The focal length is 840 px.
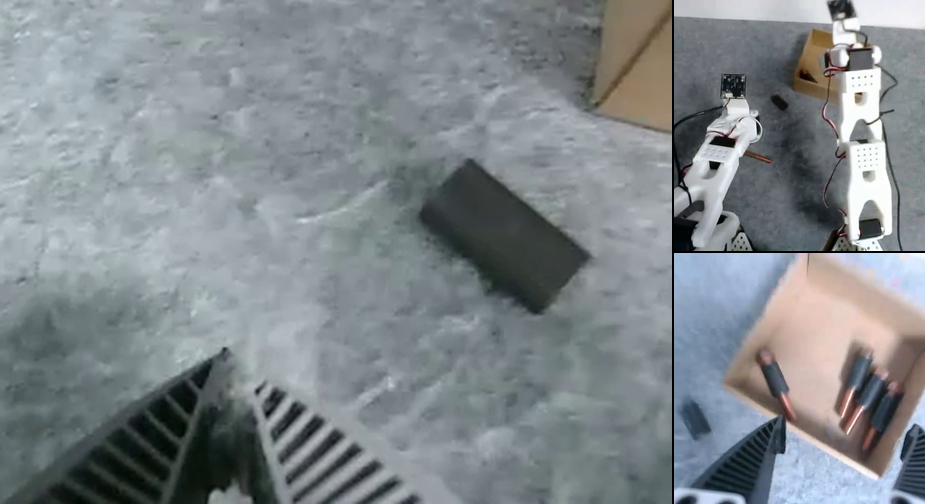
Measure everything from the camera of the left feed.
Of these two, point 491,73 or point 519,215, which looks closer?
point 519,215

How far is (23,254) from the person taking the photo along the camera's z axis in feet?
0.581

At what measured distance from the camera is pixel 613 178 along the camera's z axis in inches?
8.10

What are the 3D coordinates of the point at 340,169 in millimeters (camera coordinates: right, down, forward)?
(1, -19, 197)

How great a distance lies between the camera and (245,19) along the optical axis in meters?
0.209

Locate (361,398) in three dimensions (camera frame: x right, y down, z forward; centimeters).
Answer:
(0.5, 3.0, 17.5)

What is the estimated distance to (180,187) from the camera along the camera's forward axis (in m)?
0.189

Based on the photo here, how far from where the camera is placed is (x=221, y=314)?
7.04 inches

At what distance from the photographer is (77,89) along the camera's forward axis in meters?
0.195

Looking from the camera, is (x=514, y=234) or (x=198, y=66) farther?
(x=198, y=66)

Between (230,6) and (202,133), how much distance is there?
3.7cm

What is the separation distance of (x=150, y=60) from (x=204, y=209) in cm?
4.2

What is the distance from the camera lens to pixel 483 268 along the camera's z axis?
0.609ft

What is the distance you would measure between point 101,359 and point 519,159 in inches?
4.21

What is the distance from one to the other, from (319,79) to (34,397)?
99 mm

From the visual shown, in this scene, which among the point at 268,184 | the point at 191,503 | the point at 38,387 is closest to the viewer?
the point at 191,503

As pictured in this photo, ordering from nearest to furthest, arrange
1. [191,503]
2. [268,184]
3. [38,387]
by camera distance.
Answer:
[191,503] → [38,387] → [268,184]

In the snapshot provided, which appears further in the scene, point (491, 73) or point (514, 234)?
point (491, 73)

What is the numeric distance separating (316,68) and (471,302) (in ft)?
0.225

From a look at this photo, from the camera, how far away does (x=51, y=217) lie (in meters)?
0.181

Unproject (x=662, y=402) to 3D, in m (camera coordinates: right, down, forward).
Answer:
(0.068, 0.032, 0.185)

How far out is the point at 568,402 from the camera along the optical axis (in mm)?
182

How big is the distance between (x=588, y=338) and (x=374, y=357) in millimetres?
47
